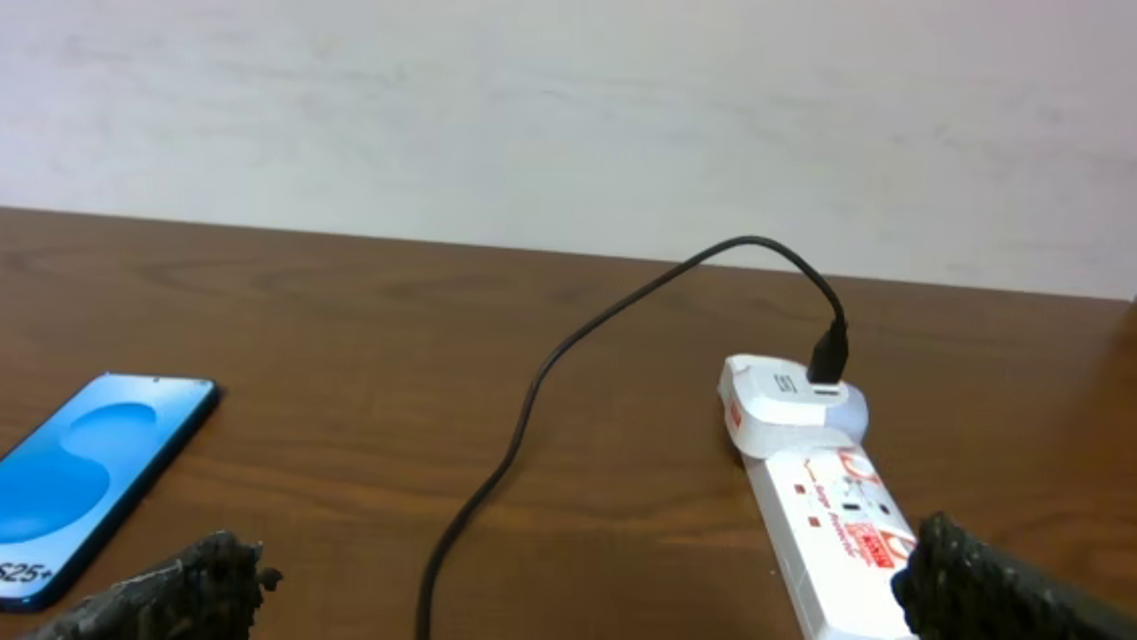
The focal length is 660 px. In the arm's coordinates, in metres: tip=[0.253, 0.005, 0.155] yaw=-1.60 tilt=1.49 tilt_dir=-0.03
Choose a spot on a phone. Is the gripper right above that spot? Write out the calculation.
Phone: pixel (17, 536)
Going straight down, the gripper lands: below the image
Gap right in the image ≈ -0.230 m
Gap up in the image ≈ 0.137 m
Image right, in the arm's axes = (cos(yaw), sin(yaw)) = (cos(-1.60), sin(-1.60)) = (-0.029, -1.000)
Image up, in the arm's axes = (-sin(yaw), cos(yaw)) = (1.000, -0.029)
Move = gap right × image right + gap up × image up = -0.230 × (-0.029, -1.000) + 0.137 × (1.000, -0.029) = (0.144, 0.226) m
New position = tip + move = (0.253, 0.005) + (0.144, 0.226) = (0.397, 0.231) m
Distance to move = √(0.144² + 0.226²) = 0.268 m
Lined up (within 0.02 m)? 0.268 ≥ 0.02, so no
